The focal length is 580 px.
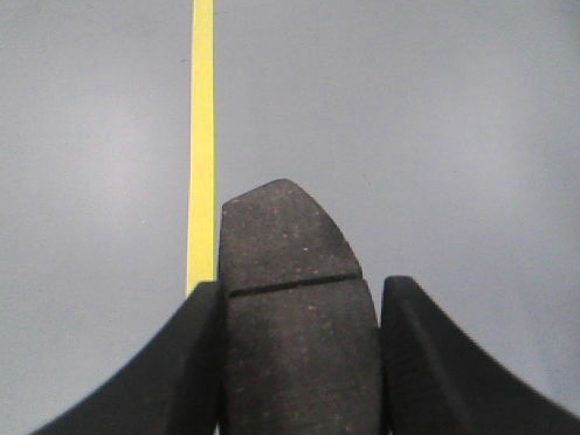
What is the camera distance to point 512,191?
4.256 ft

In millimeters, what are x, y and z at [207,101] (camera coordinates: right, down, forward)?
(-206, -291, 1427)

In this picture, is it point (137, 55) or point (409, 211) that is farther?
point (137, 55)

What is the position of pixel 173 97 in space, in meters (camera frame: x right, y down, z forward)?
(-0.291, -0.300, 1.430)

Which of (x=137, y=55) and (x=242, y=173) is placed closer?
(x=242, y=173)

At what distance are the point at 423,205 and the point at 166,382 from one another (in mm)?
1237

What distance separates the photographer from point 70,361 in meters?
1.10

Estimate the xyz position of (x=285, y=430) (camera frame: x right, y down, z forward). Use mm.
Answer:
(-1, 40, 112)

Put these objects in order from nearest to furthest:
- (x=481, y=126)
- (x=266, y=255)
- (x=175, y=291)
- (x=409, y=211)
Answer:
(x=266, y=255) < (x=175, y=291) < (x=409, y=211) < (x=481, y=126)

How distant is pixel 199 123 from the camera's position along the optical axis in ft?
4.56

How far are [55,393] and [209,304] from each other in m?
1.08

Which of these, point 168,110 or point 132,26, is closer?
point 168,110

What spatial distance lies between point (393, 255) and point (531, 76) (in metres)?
0.67

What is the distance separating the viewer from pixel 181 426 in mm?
79

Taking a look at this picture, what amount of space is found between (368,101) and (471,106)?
0.26 meters

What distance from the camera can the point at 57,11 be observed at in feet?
5.20

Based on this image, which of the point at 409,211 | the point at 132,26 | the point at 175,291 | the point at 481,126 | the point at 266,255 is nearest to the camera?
the point at 266,255

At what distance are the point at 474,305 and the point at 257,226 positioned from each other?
3.596 feet

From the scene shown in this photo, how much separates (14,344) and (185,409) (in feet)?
3.81

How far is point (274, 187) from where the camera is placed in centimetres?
15.6

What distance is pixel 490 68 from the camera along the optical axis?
1.49 meters

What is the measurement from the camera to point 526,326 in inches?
44.77

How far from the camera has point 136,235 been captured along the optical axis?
1232 mm
